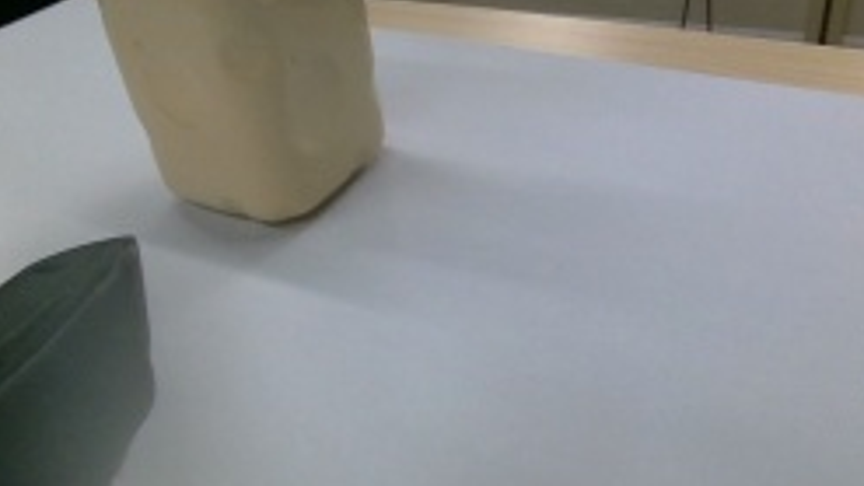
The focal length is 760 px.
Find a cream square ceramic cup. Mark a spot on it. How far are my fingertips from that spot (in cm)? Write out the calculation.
Where the fingertips would meet: pixel (503, 256), depth ≈ 11.2 cm
Cream square ceramic cup: pixel (239, 40), depth ≈ 25.9 cm
Ahead = object depth - fingertip depth = 25.9 - 11.2 = 14.7 cm
Right of the fingertips ≈ -7.8 cm
Down from the fingertips ≈ -6.5 cm
Straight-line distance = √(ahead² + right² + down²) = √(14.7² + (-7.8)² + (-6.5)²) = 17.9 cm
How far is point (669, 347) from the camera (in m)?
0.23
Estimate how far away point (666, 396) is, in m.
0.22
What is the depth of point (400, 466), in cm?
20.7
